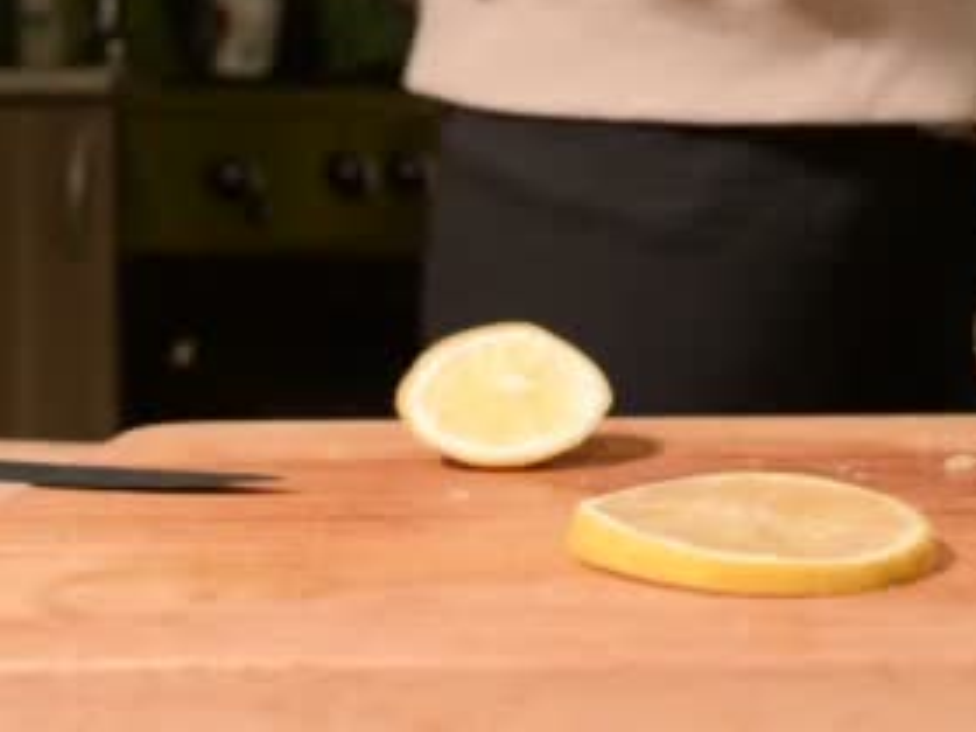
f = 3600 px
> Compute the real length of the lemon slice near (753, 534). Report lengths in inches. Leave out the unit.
2.9
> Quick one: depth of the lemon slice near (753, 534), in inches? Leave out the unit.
28.7
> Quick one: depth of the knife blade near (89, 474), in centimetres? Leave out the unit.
81.9
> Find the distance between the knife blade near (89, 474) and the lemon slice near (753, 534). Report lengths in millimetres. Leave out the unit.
176
